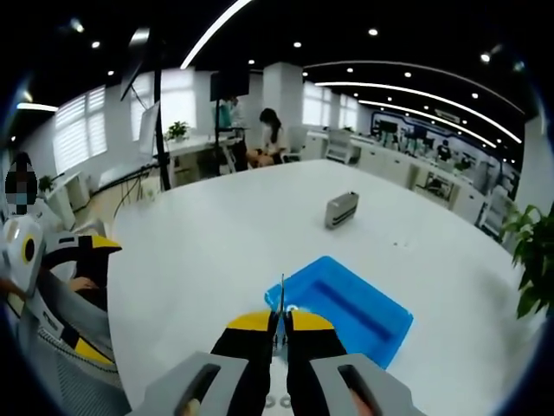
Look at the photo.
Query: For the log: distance between pixel [316, 322] and pixel [312, 104], in m? Round it. Return JSON.
Result: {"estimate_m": 6.0}
Query: Pixel [316, 322] or pixel [415, 181], farther from camera? Return JSON.
Result: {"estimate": "pixel [415, 181]"}
Query: how far apart pixel [369, 325] and pixel [415, 139]
Measure in m. Round it. Return JSON.
Result: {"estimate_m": 5.6}
